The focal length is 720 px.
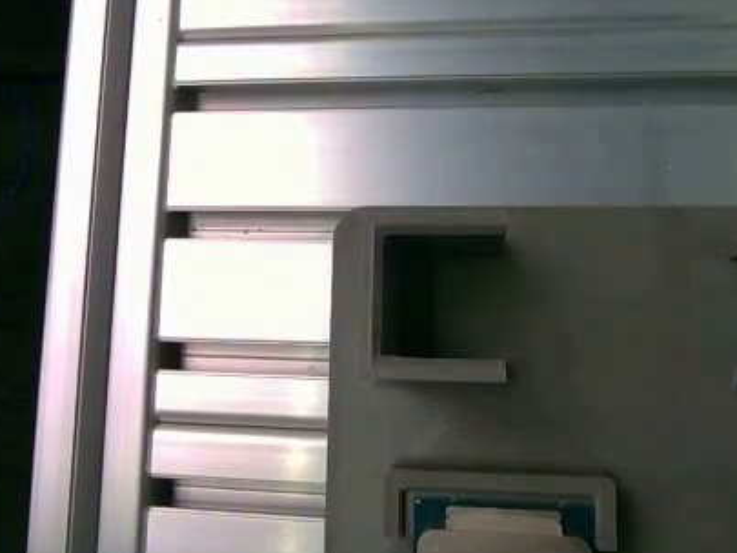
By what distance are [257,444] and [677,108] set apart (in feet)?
0.505

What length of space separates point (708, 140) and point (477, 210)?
6.7 cm

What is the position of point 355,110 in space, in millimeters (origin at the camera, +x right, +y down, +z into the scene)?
(-4, -50, 215)

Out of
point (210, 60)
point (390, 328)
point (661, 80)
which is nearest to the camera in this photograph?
point (390, 328)

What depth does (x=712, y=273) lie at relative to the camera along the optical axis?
190 millimetres

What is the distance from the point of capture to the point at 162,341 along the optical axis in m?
0.218

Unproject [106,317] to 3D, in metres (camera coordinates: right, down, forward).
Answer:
(-0.080, 0.013, 0.221)

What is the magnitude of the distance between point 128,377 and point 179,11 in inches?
4.56

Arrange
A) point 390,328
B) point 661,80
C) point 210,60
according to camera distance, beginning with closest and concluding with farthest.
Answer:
point 390,328
point 661,80
point 210,60

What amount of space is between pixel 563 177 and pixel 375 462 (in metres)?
0.096

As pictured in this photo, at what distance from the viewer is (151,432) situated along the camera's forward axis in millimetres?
215

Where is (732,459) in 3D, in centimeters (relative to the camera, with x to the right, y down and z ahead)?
(9.5, 4.8, 18.4)

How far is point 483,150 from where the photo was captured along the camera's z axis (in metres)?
0.207

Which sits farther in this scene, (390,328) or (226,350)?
(226,350)

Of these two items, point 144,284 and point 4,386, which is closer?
point 144,284

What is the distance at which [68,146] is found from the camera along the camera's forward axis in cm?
22.4

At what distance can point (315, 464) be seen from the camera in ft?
0.677

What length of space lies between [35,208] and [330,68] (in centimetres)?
104.1

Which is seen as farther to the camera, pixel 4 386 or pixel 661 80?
pixel 4 386

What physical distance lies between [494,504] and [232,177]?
12.0cm

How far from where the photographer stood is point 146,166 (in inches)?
8.74

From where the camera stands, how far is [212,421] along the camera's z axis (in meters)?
0.214

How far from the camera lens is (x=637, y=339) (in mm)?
191
